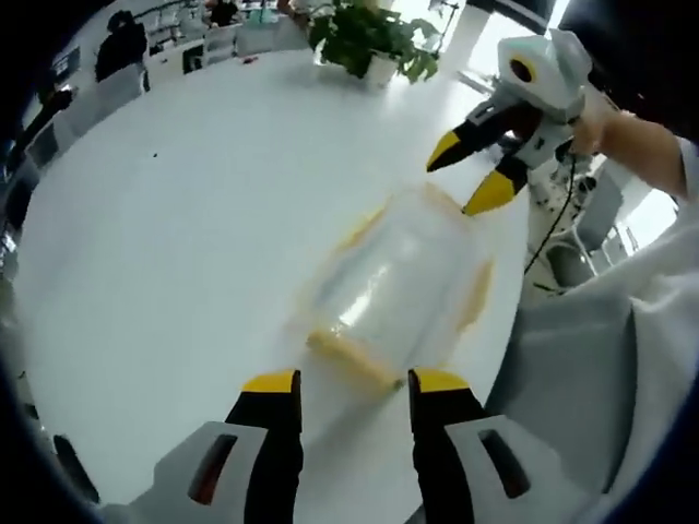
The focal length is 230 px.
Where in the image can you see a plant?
(371, 38)

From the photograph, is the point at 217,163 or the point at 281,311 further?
the point at 217,163

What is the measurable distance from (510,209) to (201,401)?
0.562 metres

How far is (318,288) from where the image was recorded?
21.7 centimetres

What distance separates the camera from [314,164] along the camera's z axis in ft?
0.989

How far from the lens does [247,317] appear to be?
0.187 m

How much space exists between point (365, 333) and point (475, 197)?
0.155 m

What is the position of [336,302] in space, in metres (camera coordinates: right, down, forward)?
(-0.018, 0.037, 0.215)

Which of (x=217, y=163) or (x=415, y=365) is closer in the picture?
(x=415, y=365)

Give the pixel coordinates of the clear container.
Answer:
(399, 286)

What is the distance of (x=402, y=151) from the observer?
37.6 centimetres

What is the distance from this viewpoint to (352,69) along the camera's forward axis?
463 millimetres

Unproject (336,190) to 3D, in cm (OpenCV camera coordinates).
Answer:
(-2.4, -9.3, 28.6)

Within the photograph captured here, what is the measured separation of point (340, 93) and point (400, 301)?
0.528m

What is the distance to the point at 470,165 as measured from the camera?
0.426 meters

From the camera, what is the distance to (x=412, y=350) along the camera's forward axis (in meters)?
0.208

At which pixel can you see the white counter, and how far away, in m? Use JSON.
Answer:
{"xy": [164, 240], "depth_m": 0.195}

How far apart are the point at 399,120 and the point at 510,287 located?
414mm

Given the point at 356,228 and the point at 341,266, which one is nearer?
the point at 341,266

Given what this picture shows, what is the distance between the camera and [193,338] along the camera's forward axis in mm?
162
